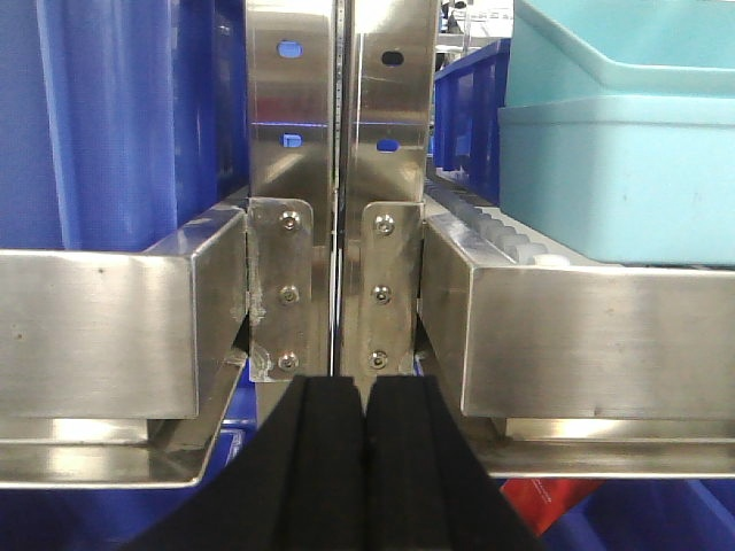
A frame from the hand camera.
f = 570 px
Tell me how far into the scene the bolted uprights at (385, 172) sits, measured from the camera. About 34.6 cm
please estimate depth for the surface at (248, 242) About 33.6 cm
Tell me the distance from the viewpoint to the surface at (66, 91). About 24.2 cm
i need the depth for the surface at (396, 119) About 33.6 cm
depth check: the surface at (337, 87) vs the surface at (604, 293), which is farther The surface at (337, 87)
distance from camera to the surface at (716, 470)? About 27.0 cm
